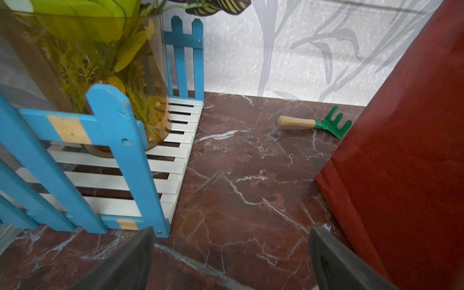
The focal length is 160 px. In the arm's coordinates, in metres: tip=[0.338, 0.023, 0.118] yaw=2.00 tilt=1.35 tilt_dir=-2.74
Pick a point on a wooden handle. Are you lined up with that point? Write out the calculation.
Wooden handle: pixel (286, 121)
Going straight down, the gripper lands at: (219, 286)
Error right in the picture ≈ 0.134 m
Error up in the picture ≈ 0.268 m
Picture right, in the arm's axes = (cos(yaw), sin(yaw)) = (cos(2.00), sin(2.00)) = (-0.416, 0.909)
Picture up, in the arm's axes = (-sin(yaw), cos(yaw)) = (-0.909, -0.416)
Move = error right · picture right + error up · picture up = 0.134 · (-0.416, 0.909) + 0.268 · (-0.909, -0.416) = (-0.299, 0.010) m
Target = tip + move = (0.338, 0.023) + (-0.299, 0.010) = (0.039, 0.033) m
Distance to move = √((-0.299)² + 0.010²) = 0.299 m
Lined up (within 0.02 m)? 0.299 ≥ 0.02, so no
